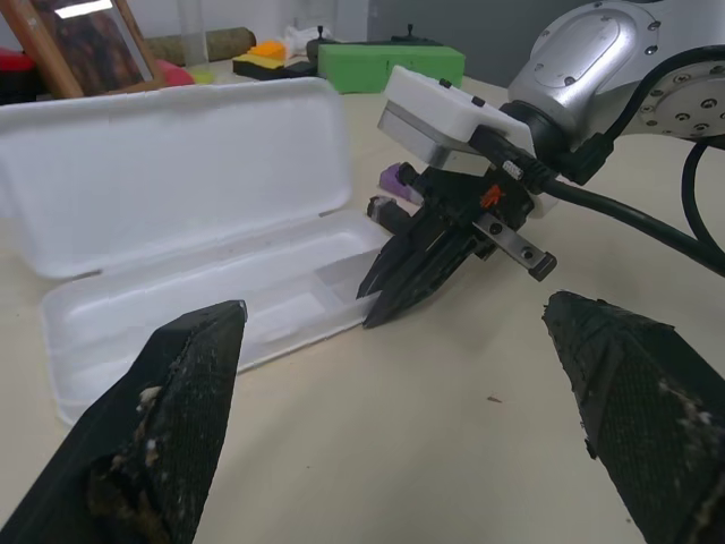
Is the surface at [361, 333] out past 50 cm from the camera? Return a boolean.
False
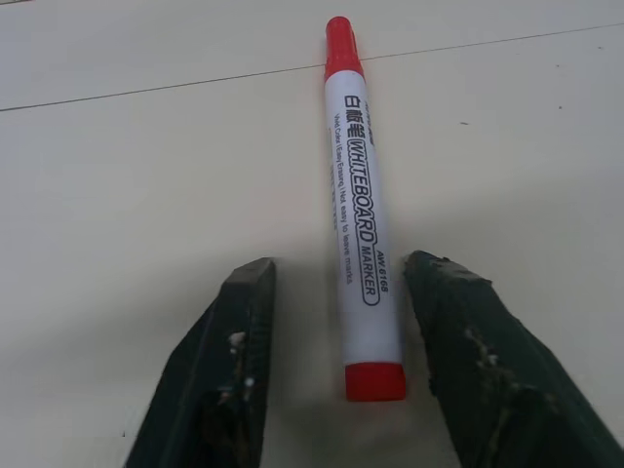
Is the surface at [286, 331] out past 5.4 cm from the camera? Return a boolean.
True
